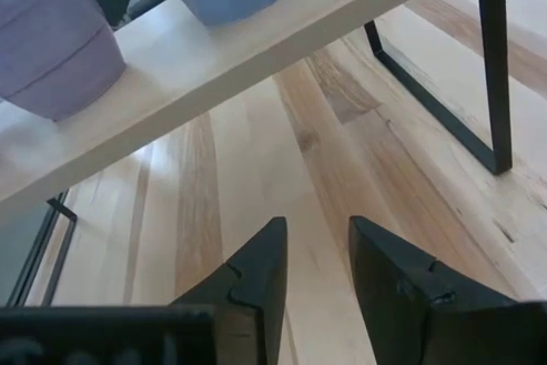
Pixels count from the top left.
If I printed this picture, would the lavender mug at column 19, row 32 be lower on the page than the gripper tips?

No.

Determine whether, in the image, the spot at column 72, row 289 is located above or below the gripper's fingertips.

Below.

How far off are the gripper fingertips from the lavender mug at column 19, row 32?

Approximately 172 mm.

